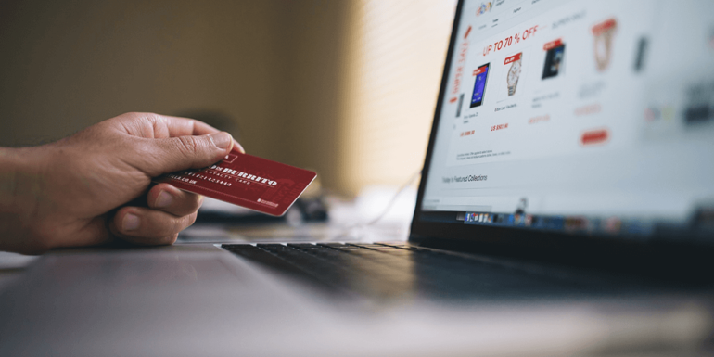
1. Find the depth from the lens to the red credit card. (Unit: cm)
29.0 centimetres
